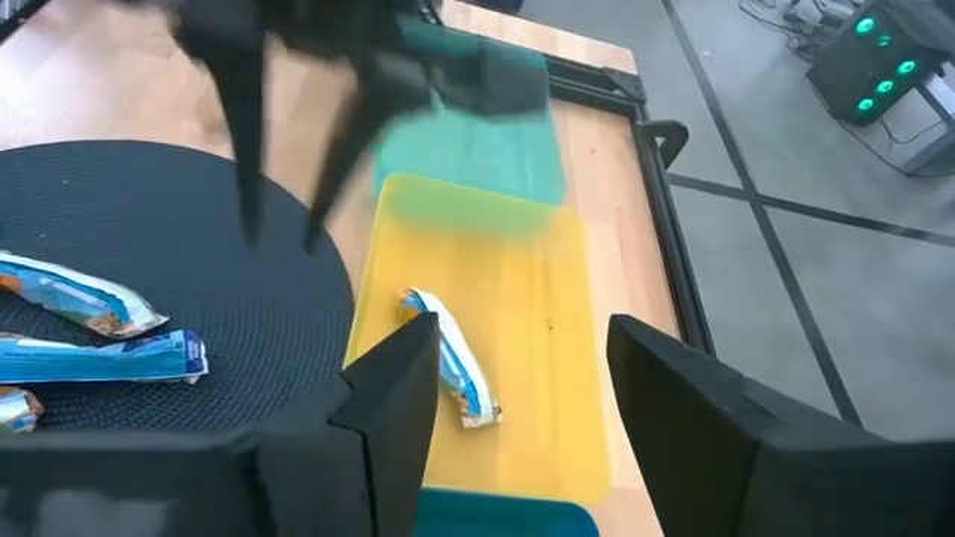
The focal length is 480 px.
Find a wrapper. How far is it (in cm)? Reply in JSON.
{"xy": [100, 305], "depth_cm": 33.4}
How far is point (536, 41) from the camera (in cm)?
75.0
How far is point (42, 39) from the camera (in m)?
0.498
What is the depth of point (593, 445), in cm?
34.4
